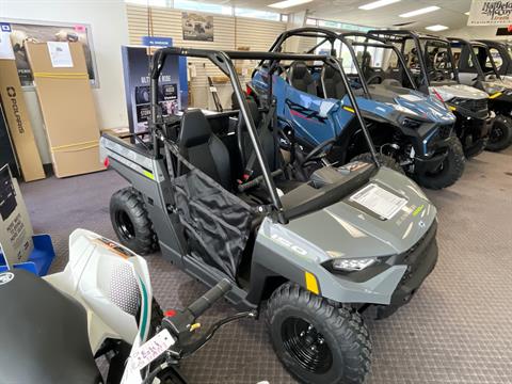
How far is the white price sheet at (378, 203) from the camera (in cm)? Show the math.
Endpoints: (349, 198), (407, 202)
Physical size: about 30.5 cm
Size in the image = sqrt((407 - 349)^2 + (202 - 198)^2) = 58 px
Focal length: about 320 px
Depth = focal length * physical size / size in the image = 320 * 30.5 / 58 = 168.3 cm
